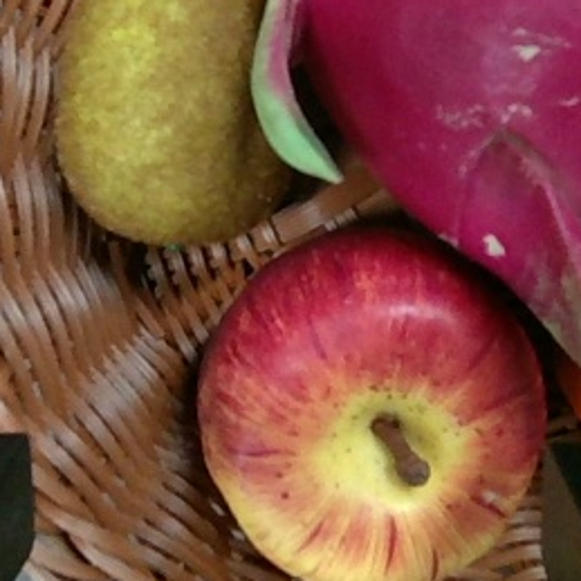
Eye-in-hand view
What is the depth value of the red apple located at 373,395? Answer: about 6.4 in
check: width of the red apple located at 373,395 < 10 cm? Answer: yes
